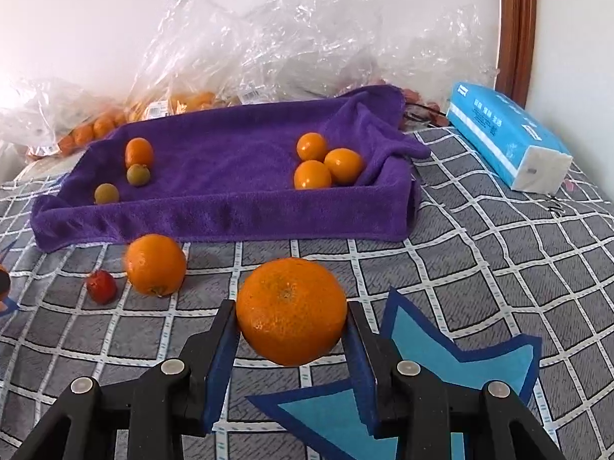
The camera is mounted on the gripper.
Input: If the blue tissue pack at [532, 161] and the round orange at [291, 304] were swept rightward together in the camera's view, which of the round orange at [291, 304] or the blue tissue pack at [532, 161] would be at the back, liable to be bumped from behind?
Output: the round orange
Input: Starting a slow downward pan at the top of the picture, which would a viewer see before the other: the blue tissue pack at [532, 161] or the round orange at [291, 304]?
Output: the blue tissue pack
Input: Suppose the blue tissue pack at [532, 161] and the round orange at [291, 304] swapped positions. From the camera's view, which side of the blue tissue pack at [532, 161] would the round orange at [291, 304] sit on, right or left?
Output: right
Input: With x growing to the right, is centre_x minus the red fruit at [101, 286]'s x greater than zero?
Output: yes
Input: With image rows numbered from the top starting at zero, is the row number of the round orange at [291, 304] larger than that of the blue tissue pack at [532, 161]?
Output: yes
